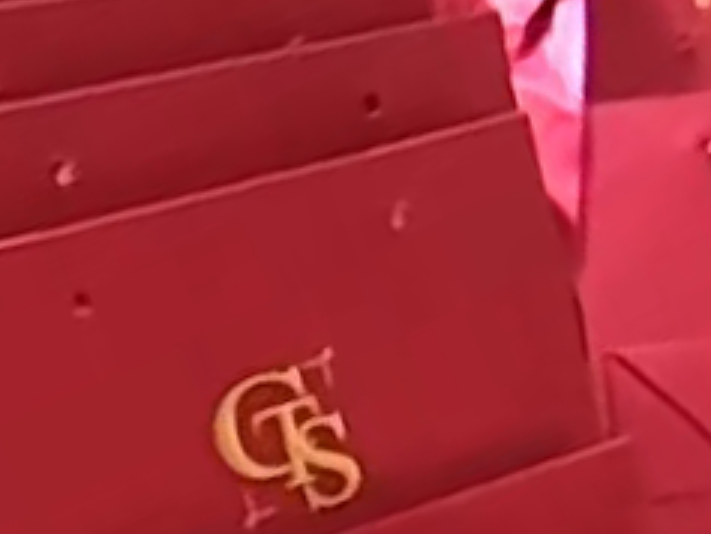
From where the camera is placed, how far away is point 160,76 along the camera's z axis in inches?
14.34

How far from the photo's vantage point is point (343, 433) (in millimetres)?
352

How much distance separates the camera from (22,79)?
13.94 inches

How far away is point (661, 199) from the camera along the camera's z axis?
0.435 metres

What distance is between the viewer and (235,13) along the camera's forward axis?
37.7 cm

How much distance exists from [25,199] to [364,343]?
72 millimetres

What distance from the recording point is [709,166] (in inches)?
17.34

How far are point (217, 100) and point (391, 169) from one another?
0.040m

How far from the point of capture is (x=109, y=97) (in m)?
0.358

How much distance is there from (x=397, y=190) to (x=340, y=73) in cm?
3.3

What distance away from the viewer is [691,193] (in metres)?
0.438

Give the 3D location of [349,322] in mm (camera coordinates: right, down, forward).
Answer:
(-1, 11, 353)

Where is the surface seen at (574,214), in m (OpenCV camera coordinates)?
(0.054, -0.013, 0.431)

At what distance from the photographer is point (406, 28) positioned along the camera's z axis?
0.380m

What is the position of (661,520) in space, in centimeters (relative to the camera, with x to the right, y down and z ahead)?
(7.0, 5.8, 39.3)

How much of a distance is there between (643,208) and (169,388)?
147 mm

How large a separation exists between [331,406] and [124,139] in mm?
67
